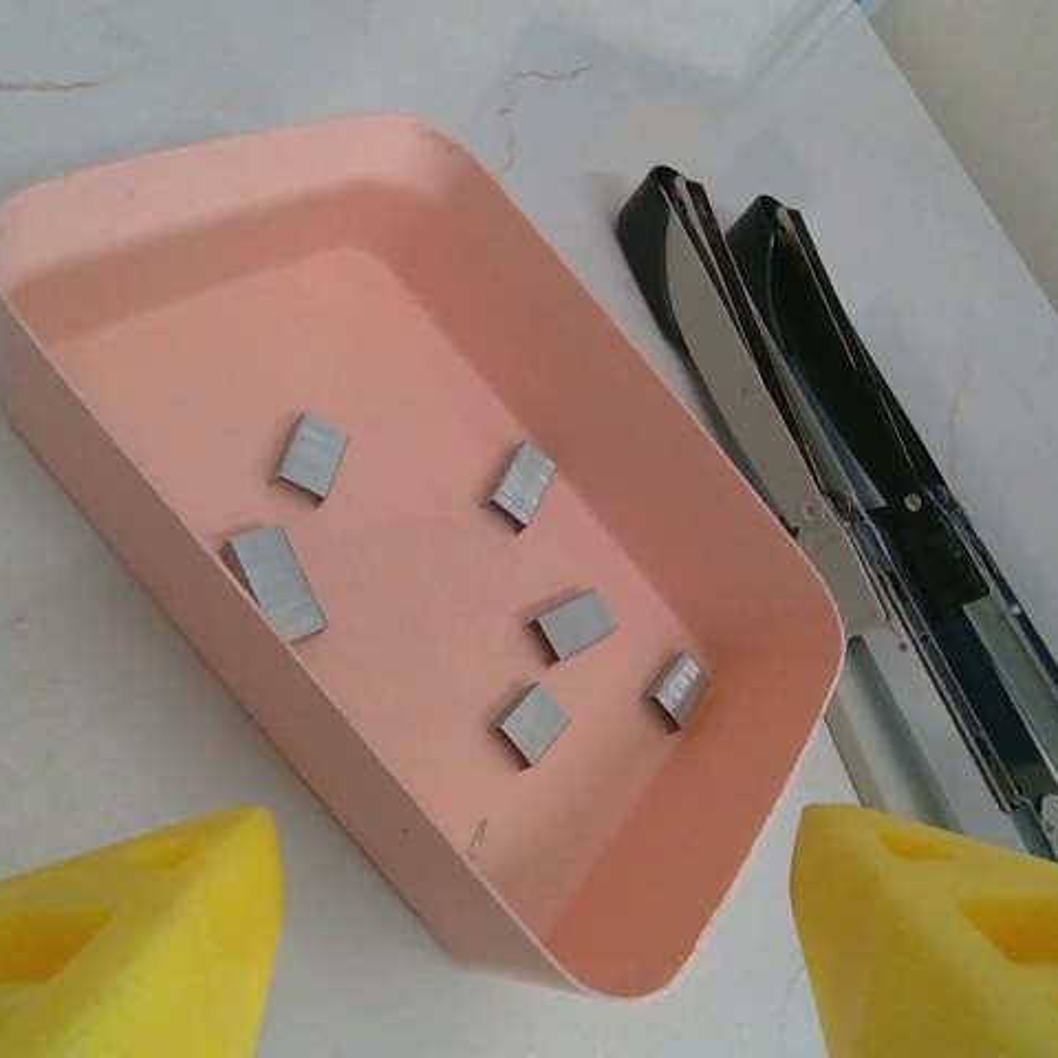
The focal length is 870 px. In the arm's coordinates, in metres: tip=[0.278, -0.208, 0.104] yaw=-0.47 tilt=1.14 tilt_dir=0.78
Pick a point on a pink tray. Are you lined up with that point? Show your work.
Pink tray: at (338, 270)
Spot straight below the gripper: (264, 951)
Gap right in the picture ≈ -0.010 m, ignoring height (the point only appears right of the landing spot because of the viewpoint)
Gap up in the picture ≈ 0.169 m
Picture right, in the arm's axes = (cos(yaw), sin(yaw)) = (cos(-0.47), sin(-0.47)) = (0.892, -0.453)
Picture up, in the arm's axes = (-sin(yaw), cos(yaw)) = (0.453, 0.892)
Move = gap right × picture right + gap up × picture up = -0.010 × (0.892, -0.453) + 0.169 × (0.453, 0.892) = (0.068, 0.155) m
Goal = tip + move = (0.278, -0.208) + (0.068, 0.155) = (0.346, -0.053) m
Distance to move = √(0.068² + 0.155²) = 0.169 m
Lined up (within 0.02 m)? 0.169 ≥ 0.02, so no
